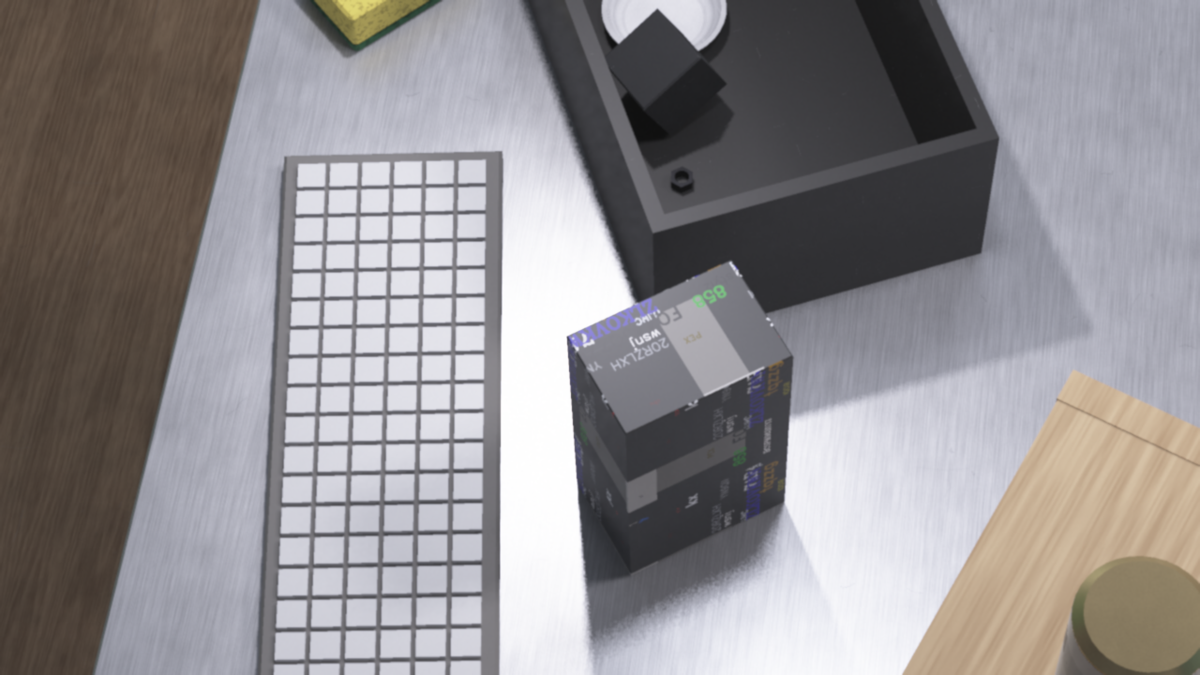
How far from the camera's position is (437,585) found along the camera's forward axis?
5.394 feet

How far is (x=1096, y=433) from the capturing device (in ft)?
4.25

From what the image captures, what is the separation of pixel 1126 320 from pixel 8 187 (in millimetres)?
1279

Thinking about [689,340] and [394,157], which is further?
[394,157]

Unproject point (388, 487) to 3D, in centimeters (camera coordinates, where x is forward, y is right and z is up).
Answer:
(167.5, -11.7, -8.4)

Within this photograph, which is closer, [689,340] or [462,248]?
[689,340]

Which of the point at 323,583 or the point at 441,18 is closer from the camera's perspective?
the point at 323,583

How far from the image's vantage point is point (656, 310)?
5.113 feet

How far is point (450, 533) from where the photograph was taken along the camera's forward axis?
1663 mm

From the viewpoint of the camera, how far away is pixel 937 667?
4.075 feet

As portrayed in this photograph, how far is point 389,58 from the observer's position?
1844 millimetres

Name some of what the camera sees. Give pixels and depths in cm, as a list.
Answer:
- nut (682, 173): 178.9 cm
- box (680, 415): 153.5 cm

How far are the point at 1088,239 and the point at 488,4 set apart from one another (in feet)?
1.30

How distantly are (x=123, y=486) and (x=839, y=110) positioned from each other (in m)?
0.95

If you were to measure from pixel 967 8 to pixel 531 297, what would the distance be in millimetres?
334

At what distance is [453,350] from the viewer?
5.651 feet

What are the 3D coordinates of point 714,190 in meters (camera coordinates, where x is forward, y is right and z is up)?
(1.786, 0.068, 0.087)

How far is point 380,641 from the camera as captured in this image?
163.1 centimetres
